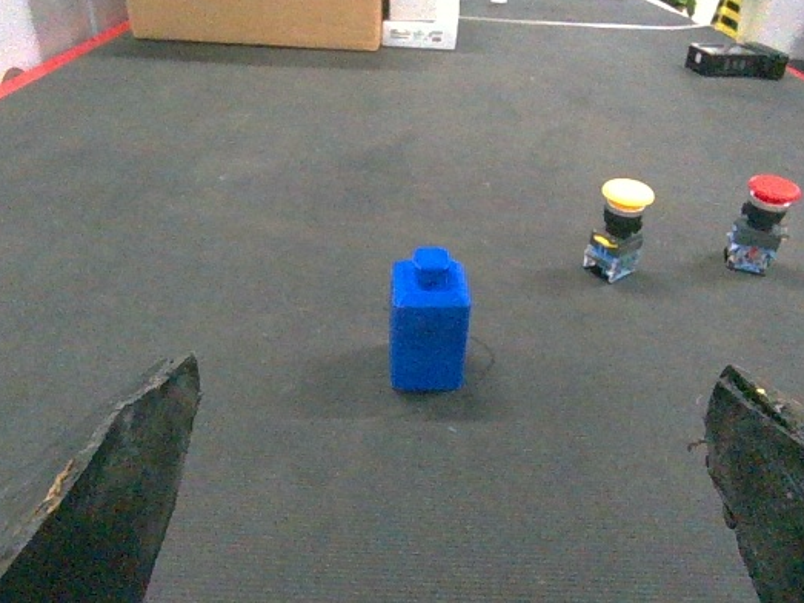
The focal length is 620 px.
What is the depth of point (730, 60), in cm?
108.6
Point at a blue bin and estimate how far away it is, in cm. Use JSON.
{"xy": [429, 288], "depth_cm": 37.6}
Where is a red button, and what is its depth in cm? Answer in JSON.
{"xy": [772, 188], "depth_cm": 50.6}
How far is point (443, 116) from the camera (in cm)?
86.7
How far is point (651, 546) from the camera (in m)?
0.320
